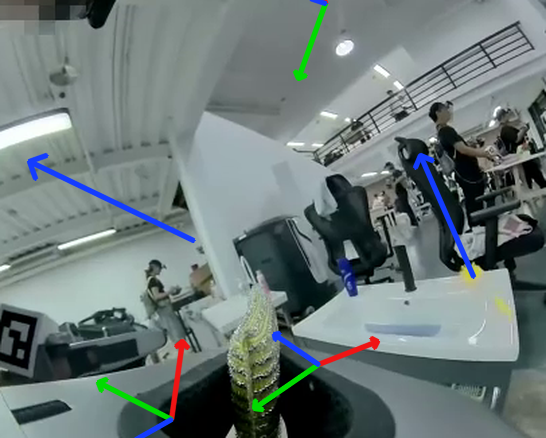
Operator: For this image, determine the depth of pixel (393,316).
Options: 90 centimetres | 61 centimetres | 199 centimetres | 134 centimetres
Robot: 61 centimetres
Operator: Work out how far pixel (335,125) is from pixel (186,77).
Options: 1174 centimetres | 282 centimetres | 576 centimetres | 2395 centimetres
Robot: 576 centimetres
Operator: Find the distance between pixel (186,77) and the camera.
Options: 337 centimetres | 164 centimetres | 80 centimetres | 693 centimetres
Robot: 164 centimetres
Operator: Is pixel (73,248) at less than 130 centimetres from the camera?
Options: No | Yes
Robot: No
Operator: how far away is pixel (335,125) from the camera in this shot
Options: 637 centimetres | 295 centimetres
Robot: 637 centimetres
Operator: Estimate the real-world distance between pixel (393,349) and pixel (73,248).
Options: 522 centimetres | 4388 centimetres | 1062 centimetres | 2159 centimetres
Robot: 522 centimetres
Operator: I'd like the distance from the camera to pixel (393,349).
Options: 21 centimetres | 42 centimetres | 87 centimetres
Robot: 42 centimetres
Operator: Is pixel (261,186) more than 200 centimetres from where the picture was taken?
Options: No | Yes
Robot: Yes
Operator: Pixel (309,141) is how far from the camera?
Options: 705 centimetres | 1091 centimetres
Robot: 705 centimetres
